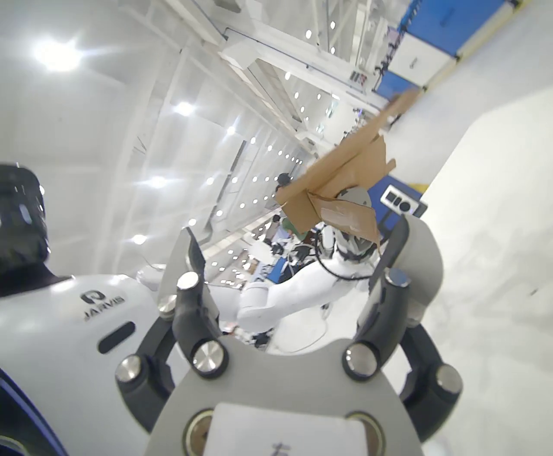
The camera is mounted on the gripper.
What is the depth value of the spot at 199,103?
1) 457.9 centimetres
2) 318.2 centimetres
1
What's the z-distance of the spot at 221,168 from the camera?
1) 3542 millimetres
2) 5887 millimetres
2
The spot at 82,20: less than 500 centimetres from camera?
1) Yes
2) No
1
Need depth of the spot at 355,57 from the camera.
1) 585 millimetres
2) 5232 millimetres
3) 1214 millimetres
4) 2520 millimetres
2
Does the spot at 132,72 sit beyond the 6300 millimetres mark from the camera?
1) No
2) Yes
1
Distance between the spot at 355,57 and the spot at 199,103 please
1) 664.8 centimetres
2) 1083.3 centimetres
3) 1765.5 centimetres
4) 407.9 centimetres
4
